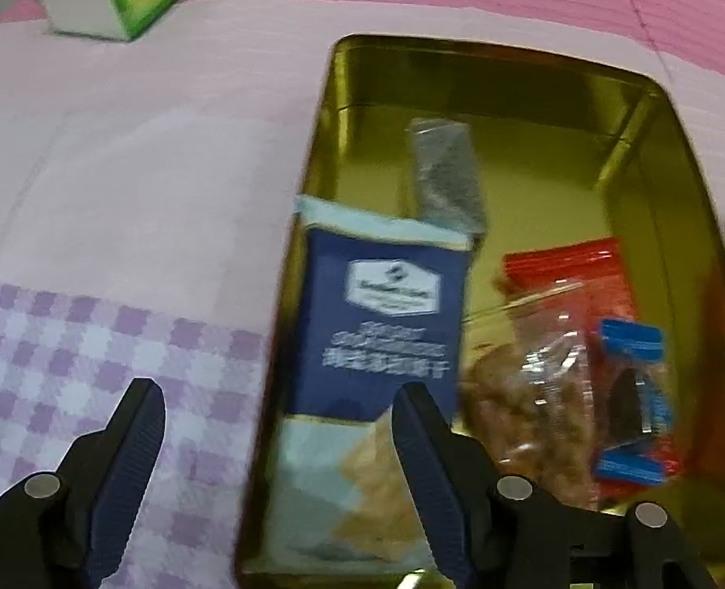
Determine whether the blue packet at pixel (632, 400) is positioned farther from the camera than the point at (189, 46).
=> no
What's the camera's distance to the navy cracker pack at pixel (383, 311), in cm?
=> 15.5cm
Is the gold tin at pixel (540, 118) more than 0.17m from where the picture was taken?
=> yes
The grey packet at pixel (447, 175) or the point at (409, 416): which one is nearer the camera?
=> the point at (409, 416)
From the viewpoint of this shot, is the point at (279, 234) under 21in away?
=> yes
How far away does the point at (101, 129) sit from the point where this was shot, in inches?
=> 9.9in
